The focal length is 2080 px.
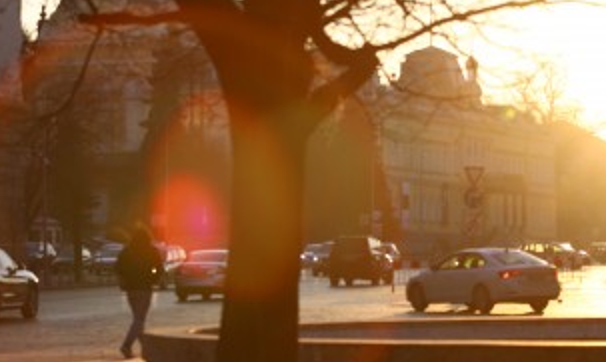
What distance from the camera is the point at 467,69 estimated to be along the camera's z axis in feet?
46.9

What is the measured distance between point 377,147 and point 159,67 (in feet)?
11.3

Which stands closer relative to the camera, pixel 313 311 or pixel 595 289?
pixel 313 311

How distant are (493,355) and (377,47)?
482cm

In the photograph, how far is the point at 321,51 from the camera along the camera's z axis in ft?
48.3

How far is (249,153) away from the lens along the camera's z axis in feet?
45.7

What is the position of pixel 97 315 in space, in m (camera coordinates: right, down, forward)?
(-4.68, 3.05, 47.77)

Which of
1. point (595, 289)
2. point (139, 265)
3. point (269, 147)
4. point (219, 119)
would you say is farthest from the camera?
point (595, 289)

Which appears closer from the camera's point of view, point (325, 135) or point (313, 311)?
point (325, 135)

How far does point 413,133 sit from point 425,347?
359 centimetres

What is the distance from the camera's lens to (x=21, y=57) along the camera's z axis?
17.3 m

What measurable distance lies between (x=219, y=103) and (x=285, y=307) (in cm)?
277

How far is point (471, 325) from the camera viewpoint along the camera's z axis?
2820cm

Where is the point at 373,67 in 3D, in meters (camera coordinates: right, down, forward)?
(0.49, -0.80, 14.53)

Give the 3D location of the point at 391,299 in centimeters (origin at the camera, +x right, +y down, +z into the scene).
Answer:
(249, 334, 5887)

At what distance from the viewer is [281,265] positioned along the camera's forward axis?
13.9 meters

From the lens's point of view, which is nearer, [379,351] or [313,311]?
[379,351]

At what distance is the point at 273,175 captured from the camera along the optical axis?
13894 millimetres

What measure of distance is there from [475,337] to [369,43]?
42.3ft

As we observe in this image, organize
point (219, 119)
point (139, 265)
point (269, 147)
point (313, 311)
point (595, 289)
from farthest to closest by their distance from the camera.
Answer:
point (595, 289) → point (313, 311) → point (139, 265) → point (219, 119) → point (269, 147)

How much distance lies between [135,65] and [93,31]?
0.62m

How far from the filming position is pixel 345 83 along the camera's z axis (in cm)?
1445

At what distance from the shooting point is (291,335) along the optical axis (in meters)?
14.1
